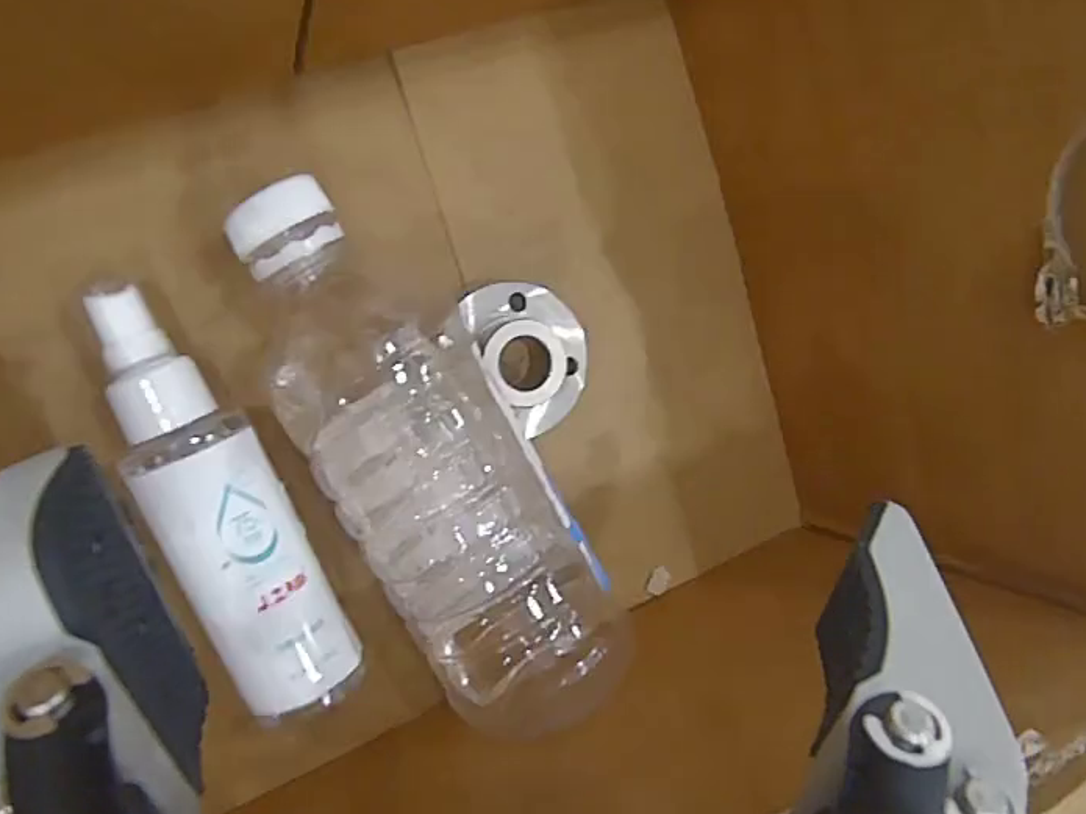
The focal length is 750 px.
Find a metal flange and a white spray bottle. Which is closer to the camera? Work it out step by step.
Metal flange: at (525, 361), depth: about 25.4 cm
White spray bottle: at (224, 513), depth: about 20.6 cm
Comparison: 20.6 < 25.4
Closer to the camera: white spray bottle
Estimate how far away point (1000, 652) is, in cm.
20.3
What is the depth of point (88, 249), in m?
0.221
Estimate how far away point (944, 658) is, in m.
0.091
